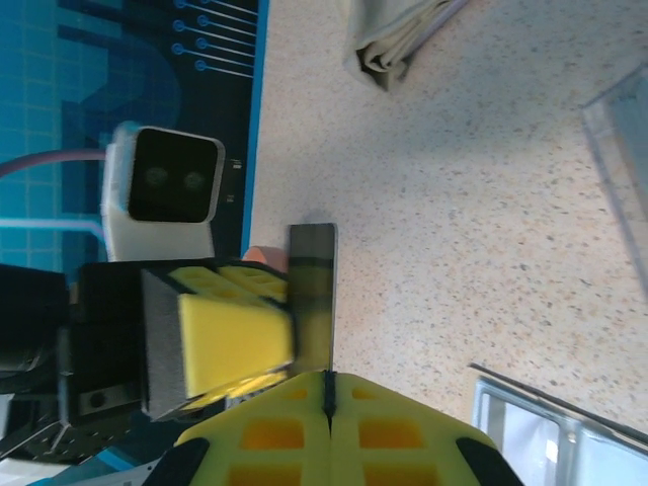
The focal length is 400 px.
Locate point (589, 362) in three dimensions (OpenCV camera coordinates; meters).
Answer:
(0.153, 0.067, 0.228)

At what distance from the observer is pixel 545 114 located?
25.2cm

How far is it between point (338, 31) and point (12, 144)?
514mm

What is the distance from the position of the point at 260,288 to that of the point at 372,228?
0.267m

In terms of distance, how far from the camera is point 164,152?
0.177 metres

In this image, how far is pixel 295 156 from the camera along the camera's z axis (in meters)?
0.562

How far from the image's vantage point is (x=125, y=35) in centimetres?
63.4

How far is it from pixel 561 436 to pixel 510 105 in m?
0.216

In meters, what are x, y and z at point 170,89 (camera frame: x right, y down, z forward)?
(-0.268, -0.272, 0.681)

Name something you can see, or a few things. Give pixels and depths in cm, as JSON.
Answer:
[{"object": "credit card", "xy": [315, 285], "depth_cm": 12.6}]

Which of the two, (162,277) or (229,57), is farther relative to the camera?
(229,57)

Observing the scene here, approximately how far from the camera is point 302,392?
0.081 metres

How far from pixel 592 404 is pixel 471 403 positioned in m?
0.089

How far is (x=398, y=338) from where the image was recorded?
370 millimetres

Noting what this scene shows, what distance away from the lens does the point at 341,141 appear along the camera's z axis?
459mm

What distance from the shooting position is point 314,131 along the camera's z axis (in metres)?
0.515

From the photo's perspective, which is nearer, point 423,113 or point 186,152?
point 186,152
